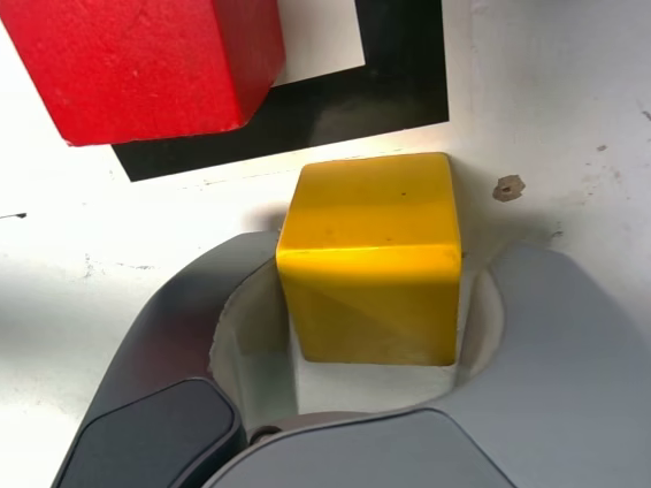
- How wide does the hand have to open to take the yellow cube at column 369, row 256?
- 1.5 inches
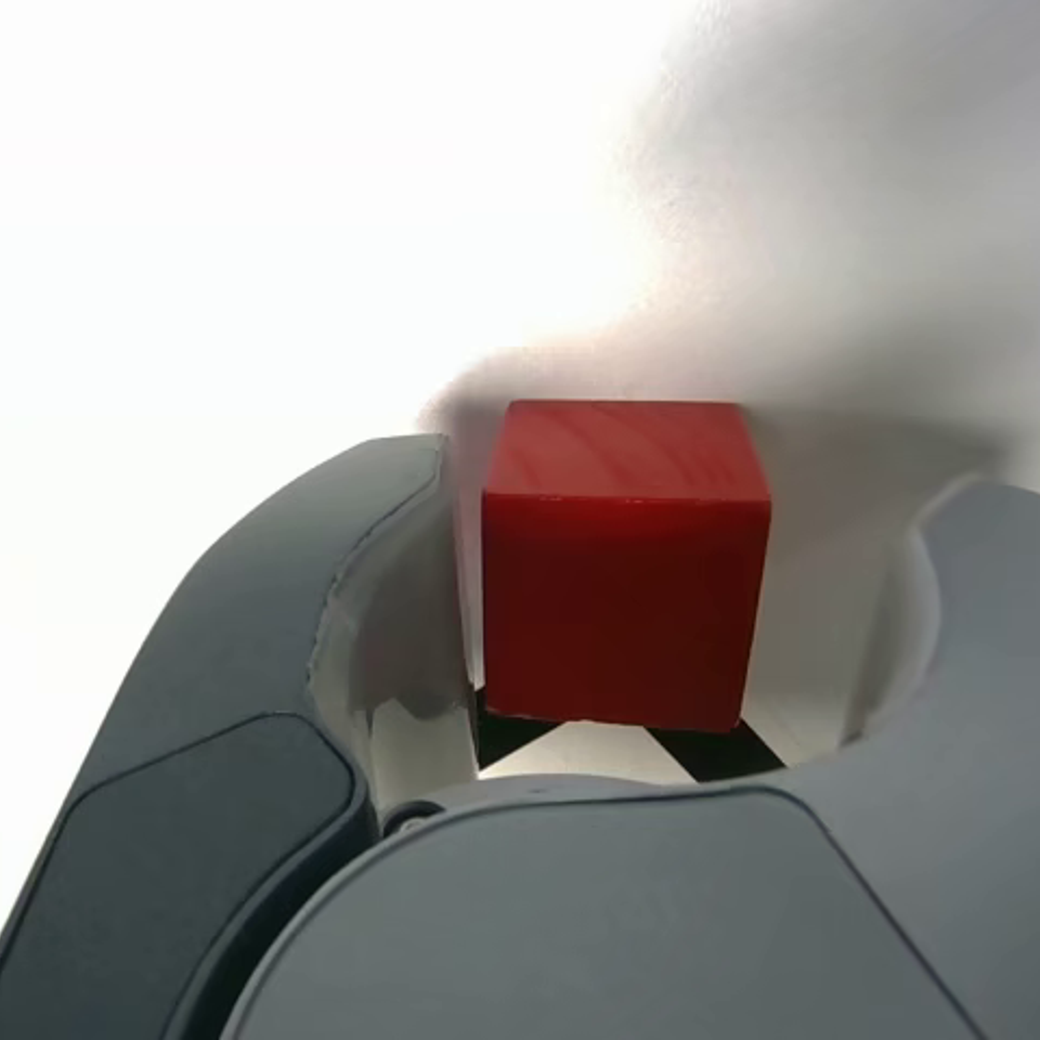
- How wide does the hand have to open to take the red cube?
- 1.5 inches
